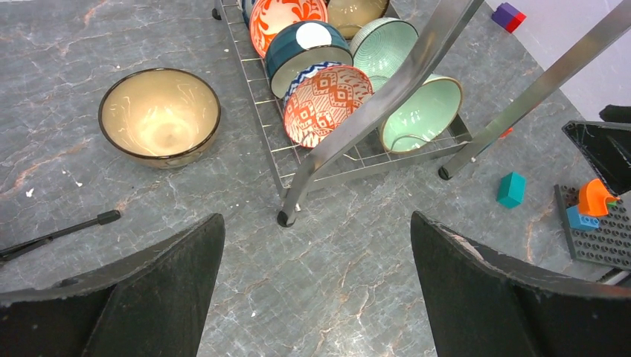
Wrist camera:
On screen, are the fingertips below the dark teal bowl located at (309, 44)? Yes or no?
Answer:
Yes
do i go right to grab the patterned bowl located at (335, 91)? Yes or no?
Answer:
Yes
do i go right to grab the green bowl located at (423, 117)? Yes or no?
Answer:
Yes
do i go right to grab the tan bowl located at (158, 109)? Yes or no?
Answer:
No
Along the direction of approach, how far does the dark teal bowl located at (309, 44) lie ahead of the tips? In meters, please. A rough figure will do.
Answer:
0.27 meters
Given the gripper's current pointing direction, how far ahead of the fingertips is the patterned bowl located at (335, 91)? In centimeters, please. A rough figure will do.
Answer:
28 centimeters
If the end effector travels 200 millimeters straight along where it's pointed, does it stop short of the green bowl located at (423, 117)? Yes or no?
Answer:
Yes
